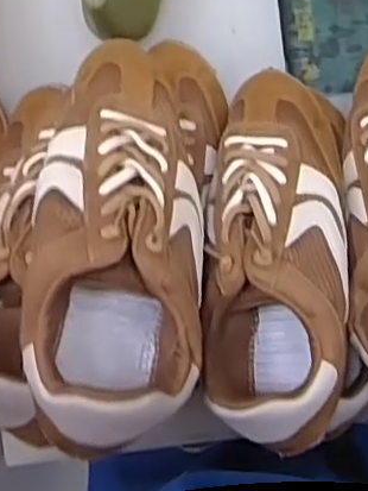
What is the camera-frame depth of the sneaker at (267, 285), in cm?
43.6
